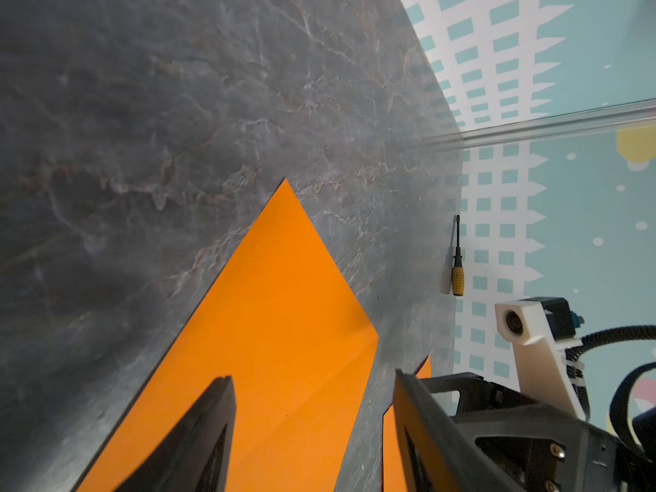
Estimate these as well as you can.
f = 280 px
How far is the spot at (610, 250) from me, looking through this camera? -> 23 inches
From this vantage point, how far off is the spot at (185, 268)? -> 4 inches
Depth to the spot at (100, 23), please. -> 3 inches
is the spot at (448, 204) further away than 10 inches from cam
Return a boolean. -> true
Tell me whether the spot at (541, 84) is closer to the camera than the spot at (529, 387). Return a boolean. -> false
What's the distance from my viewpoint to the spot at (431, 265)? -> 18 inches
